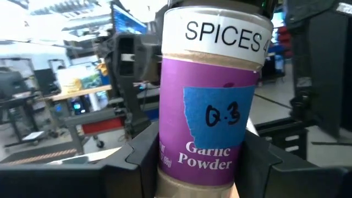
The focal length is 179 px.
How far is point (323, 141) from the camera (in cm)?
193.6
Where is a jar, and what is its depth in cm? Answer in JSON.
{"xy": [211, 104], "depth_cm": 6.8}
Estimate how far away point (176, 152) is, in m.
0.074
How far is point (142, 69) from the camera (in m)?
0.228
